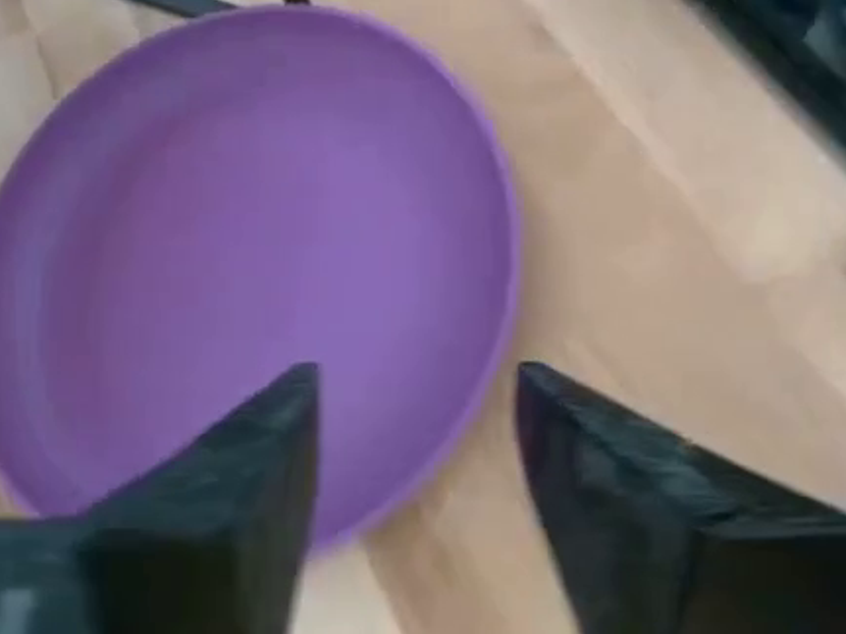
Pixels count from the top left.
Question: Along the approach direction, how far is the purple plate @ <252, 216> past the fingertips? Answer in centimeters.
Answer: 13.0 cm ahead.

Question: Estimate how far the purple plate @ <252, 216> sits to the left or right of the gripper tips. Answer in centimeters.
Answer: 5.1 cm to the left.

